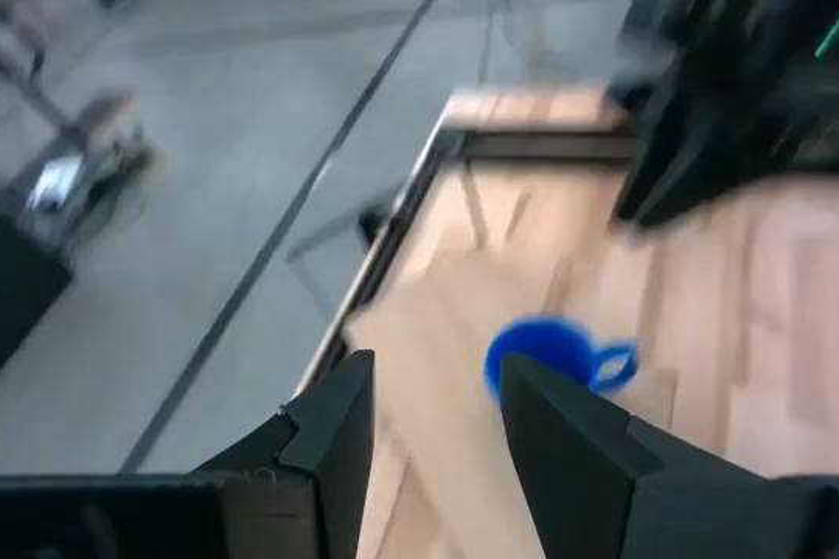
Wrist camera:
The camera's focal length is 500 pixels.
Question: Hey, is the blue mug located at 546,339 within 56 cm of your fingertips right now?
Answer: Yes.

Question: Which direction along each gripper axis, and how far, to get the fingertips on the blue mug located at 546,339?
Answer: Right by 11.9 cm / down by 13.3 cm / forward by 28.9 cm.

